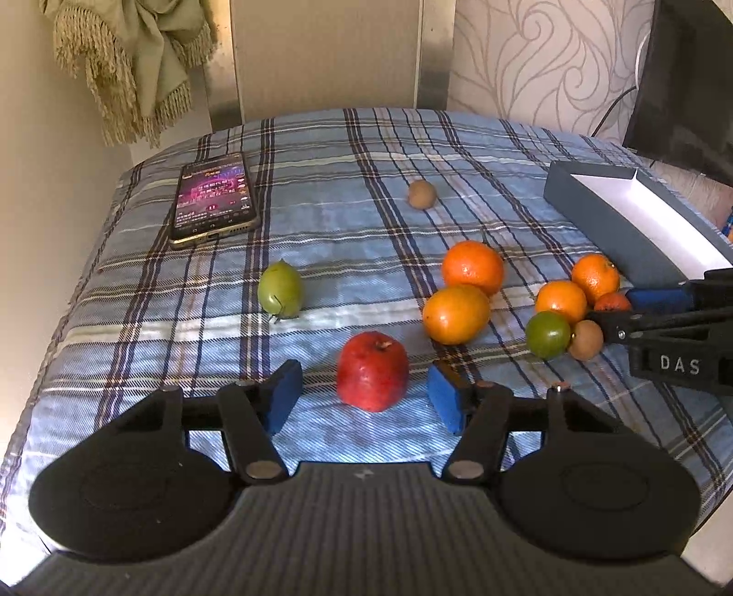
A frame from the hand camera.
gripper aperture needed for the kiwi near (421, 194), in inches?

Maybe 1.0 in.

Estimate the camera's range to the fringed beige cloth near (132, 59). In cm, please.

About 26.3 cm from the camera.

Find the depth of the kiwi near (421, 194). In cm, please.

27.2 cm, roughly.

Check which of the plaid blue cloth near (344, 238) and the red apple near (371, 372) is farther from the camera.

The farther one is the plaid blue cloth.

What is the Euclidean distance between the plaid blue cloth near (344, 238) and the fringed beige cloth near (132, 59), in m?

Estimated: 0.349 m.

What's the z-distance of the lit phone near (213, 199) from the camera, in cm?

About 27.9 cm.

